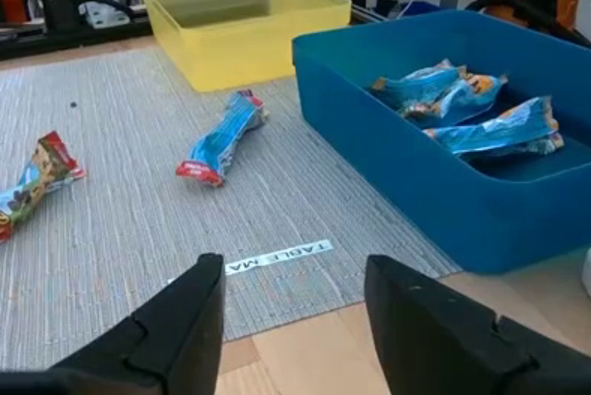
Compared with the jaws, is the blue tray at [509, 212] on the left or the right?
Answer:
Right
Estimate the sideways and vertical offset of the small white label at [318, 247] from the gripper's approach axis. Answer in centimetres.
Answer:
3.1 centimetres to the right, 7.9 centimetres down
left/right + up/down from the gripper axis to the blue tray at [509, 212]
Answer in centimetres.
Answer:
11.5 centimetres to the right, 3.7 centimetres down
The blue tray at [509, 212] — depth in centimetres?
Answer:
Approximately 23.5 centimetres
